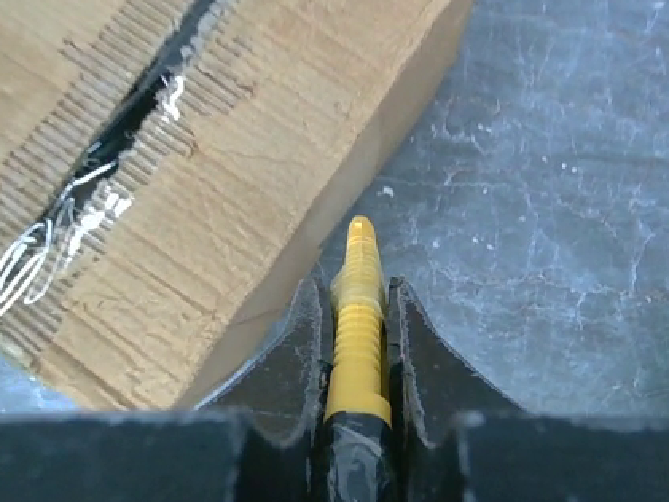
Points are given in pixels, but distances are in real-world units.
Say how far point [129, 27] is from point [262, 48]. roughly 5.0 centimetres
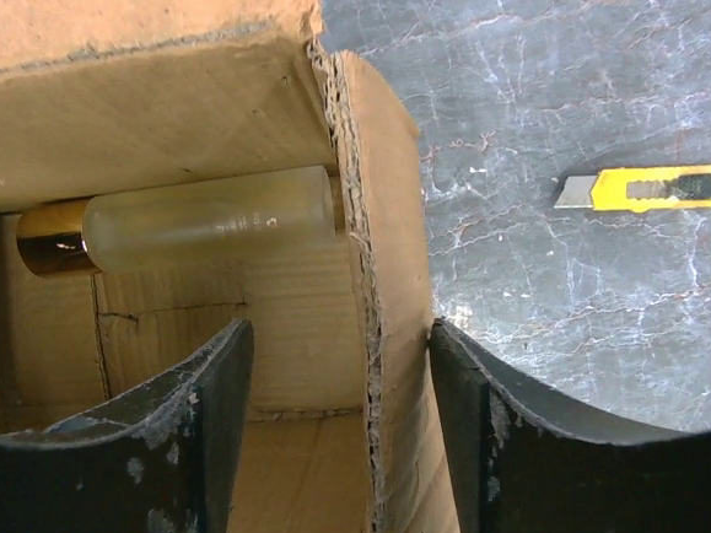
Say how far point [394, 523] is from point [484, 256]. roughly 18.7 centimetres
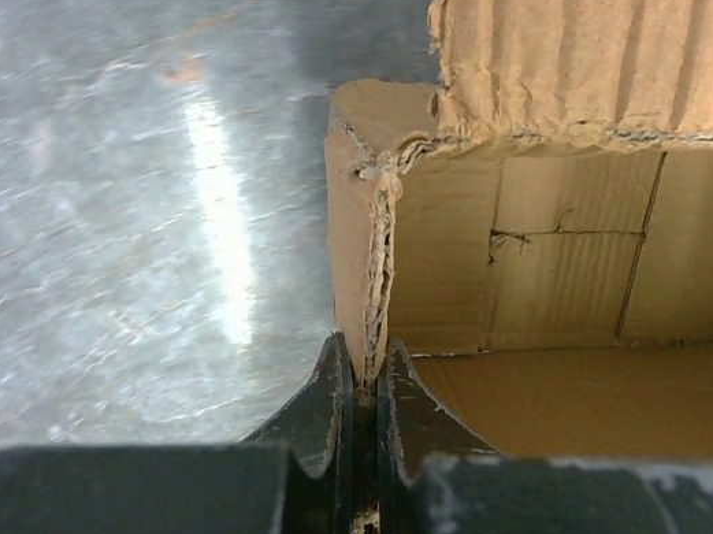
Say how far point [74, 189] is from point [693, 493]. roughly 29.1 centimetres
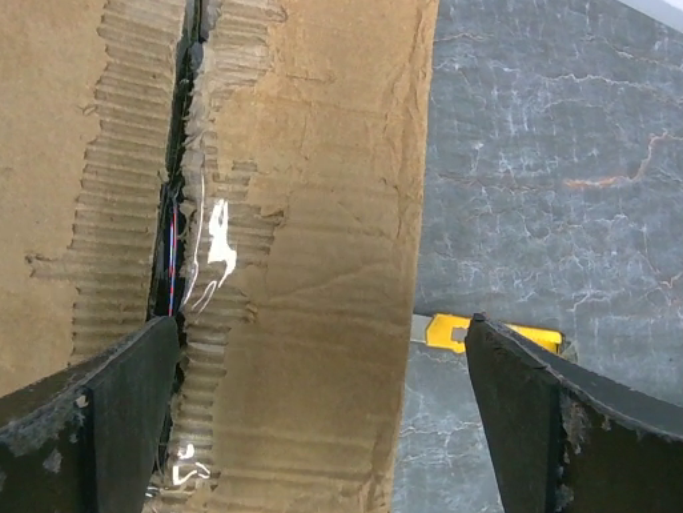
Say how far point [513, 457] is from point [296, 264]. roughly 7.4 centimetres
